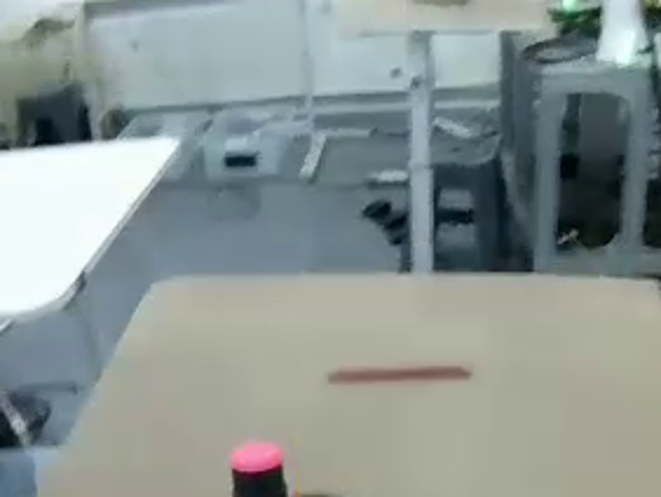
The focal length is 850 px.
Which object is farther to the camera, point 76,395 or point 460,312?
point 76,395

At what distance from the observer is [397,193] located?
359.7 cm

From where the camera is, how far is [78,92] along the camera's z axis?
3.757 meters

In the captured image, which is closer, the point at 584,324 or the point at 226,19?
the point at 584,324

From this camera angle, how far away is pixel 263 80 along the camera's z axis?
14.518ft

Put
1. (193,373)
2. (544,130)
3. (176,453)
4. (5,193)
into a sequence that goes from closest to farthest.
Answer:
(176,453) < (193,373) < (5,193) < (544,130)

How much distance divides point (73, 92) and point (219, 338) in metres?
3.151

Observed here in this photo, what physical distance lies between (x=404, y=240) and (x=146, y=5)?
1.483 m

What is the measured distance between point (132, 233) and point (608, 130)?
1.904 meters

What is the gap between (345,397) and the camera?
2.598 ft

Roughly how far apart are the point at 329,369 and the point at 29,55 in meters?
3.640

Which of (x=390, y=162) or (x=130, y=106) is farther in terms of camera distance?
(x=130, y=106)

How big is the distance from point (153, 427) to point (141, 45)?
388.8cm

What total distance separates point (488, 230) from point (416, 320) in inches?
72.09

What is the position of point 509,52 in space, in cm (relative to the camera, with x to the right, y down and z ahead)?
(69.0, -76.1, 318.5)

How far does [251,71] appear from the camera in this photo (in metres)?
4.402

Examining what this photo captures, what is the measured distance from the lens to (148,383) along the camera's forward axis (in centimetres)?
83.1

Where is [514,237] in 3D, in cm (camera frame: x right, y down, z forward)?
(61.6, -4.4, 281.6)

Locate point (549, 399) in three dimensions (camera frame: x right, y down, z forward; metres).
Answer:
(0.206, 0.137, 0.770)

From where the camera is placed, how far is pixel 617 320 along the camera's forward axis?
88.2 centimetres

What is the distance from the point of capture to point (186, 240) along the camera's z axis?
3.335m

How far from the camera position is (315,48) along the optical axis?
4341mm

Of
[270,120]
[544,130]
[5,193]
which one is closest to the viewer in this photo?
[5,193]
